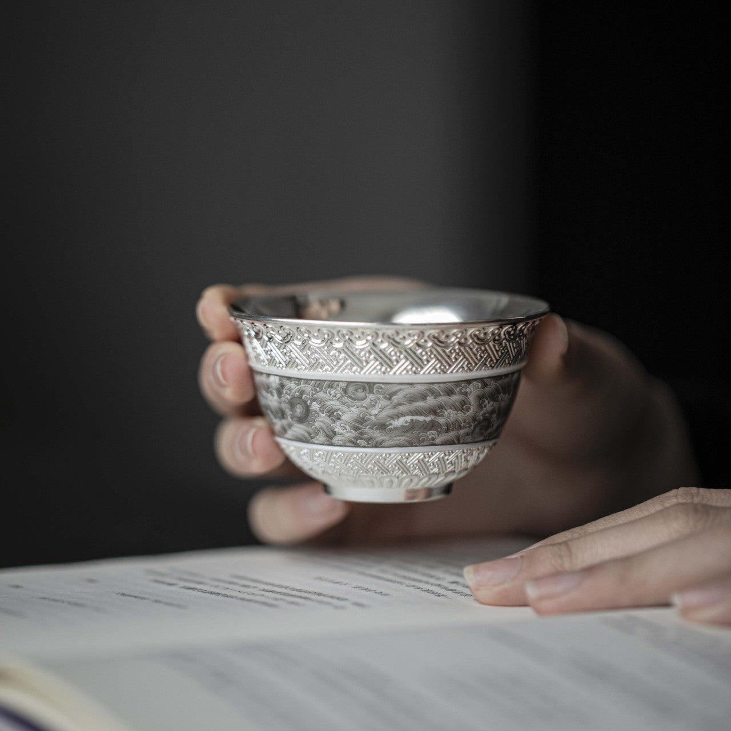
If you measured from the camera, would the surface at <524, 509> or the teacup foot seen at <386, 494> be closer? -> teacup foot seen at <386, 494>
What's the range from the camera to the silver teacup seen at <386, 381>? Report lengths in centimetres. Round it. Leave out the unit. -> 27
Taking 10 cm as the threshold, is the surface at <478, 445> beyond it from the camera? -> Yes.
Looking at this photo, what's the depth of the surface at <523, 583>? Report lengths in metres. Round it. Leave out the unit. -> 0.27
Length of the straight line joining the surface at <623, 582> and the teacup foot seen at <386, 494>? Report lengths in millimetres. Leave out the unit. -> 59
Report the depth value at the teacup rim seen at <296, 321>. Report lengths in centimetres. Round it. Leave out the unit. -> 27
